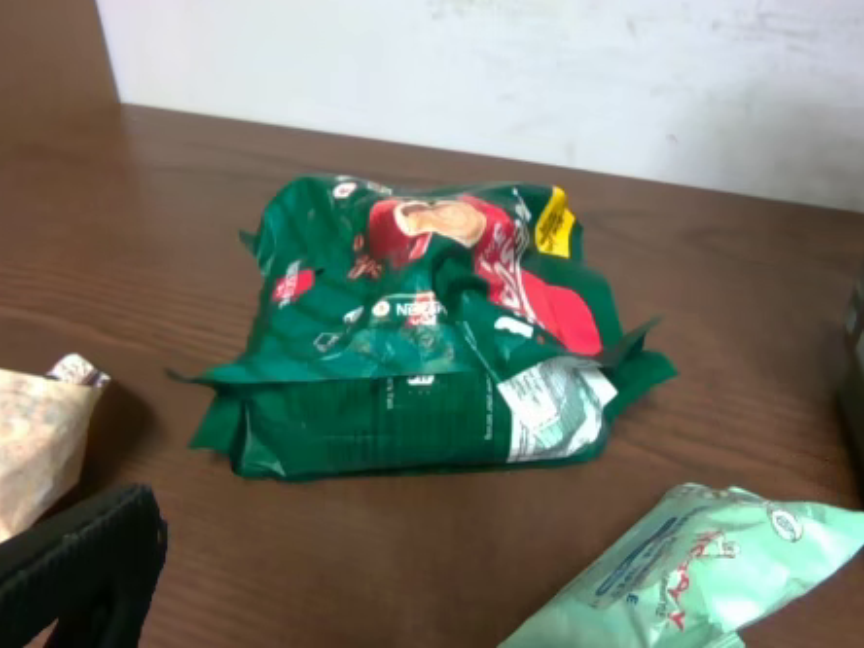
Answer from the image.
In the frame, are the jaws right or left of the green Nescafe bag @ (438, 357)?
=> Right
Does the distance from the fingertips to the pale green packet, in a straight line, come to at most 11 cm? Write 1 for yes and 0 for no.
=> 0
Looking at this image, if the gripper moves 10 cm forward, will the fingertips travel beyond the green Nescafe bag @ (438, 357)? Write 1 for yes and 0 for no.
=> 0
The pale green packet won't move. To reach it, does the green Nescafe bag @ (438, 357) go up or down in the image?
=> Down
